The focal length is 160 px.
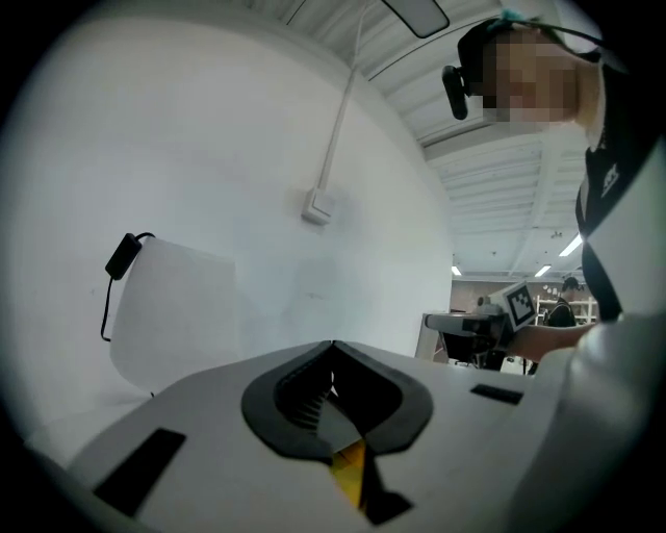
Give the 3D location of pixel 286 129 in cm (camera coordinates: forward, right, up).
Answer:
(40.8, -14.5, 44.5)

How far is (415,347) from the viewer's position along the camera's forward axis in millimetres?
980

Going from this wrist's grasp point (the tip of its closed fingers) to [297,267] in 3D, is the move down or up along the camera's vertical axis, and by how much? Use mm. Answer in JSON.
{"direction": "up", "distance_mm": 49}

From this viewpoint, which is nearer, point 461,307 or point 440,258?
point 440,258

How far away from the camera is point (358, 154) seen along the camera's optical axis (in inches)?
24.15

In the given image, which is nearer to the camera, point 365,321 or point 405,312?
point 365,321

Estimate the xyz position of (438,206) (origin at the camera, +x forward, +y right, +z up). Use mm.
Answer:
(1366, 1101, 603)

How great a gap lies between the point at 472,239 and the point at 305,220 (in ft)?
11.84

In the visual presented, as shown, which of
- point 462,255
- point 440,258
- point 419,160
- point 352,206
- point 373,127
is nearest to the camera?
point 352,206

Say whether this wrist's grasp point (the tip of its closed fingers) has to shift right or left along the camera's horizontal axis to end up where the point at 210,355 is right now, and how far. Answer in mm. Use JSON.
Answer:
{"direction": "left", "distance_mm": 158}

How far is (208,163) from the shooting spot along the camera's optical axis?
287 millimetres

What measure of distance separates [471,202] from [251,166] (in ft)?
8.77

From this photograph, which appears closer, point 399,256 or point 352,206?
point 352,206

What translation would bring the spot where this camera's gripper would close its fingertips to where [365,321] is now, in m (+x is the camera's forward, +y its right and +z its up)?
(0.518, 0.138, -0.181)

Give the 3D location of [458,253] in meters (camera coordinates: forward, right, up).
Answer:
(3.260, 3.161, 0.298)

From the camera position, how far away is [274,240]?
40.3 centimetres

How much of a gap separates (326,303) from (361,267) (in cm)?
20.9

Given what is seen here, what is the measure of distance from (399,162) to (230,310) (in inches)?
44.85

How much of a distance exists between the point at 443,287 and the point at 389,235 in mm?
1159

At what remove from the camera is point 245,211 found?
353mm

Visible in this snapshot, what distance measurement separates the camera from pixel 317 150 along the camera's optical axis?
1.586ft

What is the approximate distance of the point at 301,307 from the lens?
451 millimetres

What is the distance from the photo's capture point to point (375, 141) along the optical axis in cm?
70.4

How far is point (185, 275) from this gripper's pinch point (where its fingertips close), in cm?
18.4

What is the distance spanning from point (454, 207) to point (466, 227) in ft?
2.20

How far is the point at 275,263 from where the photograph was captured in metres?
0.41

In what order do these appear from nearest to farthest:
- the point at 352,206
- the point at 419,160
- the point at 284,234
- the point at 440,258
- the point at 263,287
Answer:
the point at 263,287
the point at 284,234
the point at 352,206
the point at 419,160
the point at 440,258
